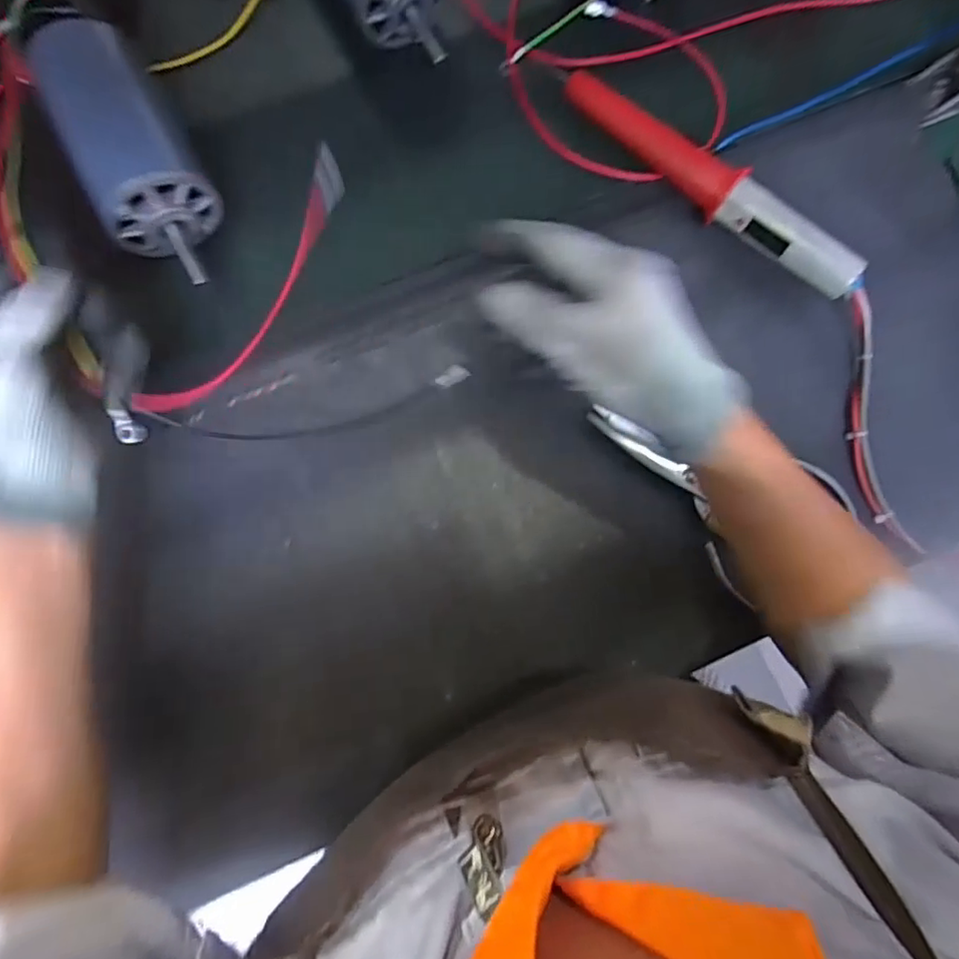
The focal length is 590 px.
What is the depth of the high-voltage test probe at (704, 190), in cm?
43.6
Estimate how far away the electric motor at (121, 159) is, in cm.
40.8
